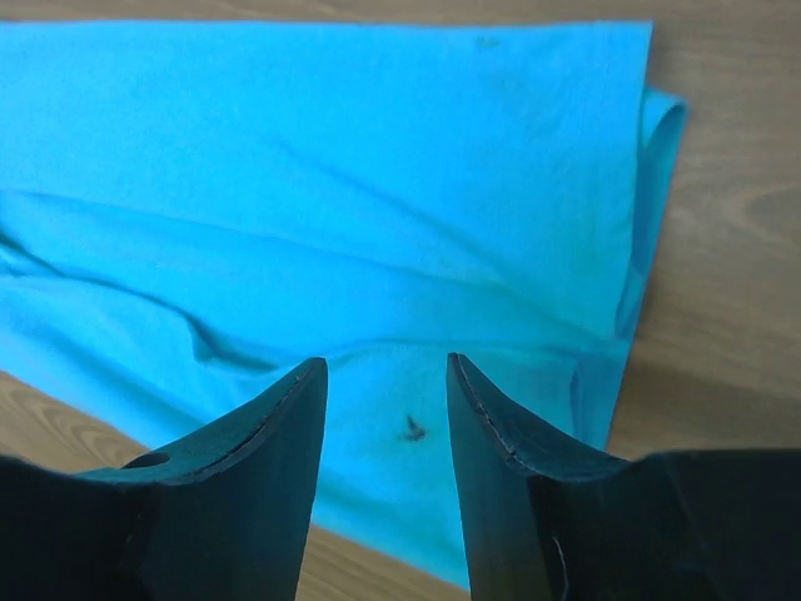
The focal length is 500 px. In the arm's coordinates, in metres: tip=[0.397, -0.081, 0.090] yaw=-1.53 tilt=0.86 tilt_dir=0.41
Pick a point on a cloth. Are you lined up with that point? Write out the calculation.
Cloth: at (238, 200)
Where the gripper would land, going straight down: (445, 340)
Error right in the picture: about -0.102 m
Error up in the picture: about 0.062 m
Picture right, in the arm's axes = (cos(yaw), sin(yaw)) = (cos(-1.53), sin(-1.53)) = (0.041, -0.999)
Picture up, in the arm's axes = (-sin(yaw), cos(yaw)) = (0.999, 0.041)
Move = error right * picture right + error up * picture up = -0.102 * (0.041, -0.999) + 0.062 * (0.999, 0.041) = (0.058, 0.104) m
Target = tip + move = (0.397, -0.081) + (0.058, 0.104) = (0.455, 0.023) m
Distance to move = sqrt(0.058^2 + 0.104^2) = 0.119 m
Lined up (within 0.02 m)? 0.119 >= 0.02, so no
